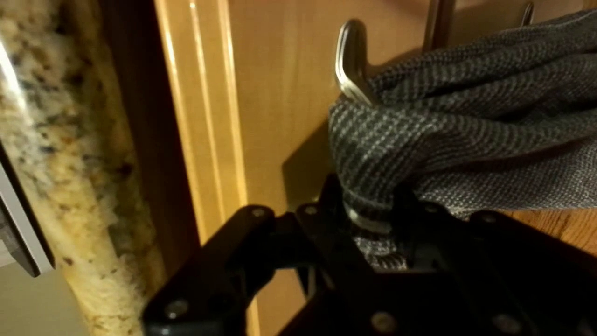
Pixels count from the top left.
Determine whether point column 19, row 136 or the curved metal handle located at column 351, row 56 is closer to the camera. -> Point column 19, row 136.
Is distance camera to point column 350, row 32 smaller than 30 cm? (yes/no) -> Yes.
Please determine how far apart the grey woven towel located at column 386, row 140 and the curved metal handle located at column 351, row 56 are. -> 3.8 cm.
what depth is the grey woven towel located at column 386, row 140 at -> 13.4 cm.
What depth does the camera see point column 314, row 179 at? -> 15.7 cm.
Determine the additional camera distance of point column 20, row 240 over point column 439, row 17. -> 9.9 cm.
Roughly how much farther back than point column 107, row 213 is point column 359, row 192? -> 2.9 cm.
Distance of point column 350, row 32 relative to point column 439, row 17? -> 7.9 cm.
